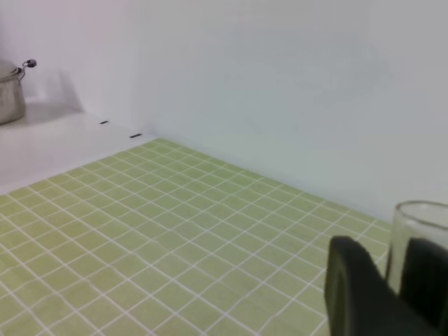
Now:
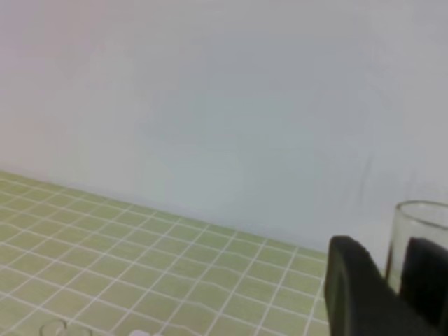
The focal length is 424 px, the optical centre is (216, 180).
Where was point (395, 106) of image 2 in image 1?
out of view
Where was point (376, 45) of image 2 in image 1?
out of view
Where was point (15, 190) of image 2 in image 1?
[222, 174]
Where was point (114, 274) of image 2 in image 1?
[321, 264]
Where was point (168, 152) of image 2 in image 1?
[371, 156]
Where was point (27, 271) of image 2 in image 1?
[247, 248]
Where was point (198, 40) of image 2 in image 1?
[426, 52]
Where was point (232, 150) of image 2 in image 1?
[444, 161]
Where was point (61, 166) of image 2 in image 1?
[261, 157]
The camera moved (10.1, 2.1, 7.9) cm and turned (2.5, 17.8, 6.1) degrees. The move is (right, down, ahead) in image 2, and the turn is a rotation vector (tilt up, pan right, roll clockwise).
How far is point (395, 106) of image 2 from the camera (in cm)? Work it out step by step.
In image 1: out of view, so can't triangulate
Depth ≈ 51.6 cm
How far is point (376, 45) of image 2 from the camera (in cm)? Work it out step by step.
In image 1: out of view, so can't triangulate
Depth ≈ 50.0 cm
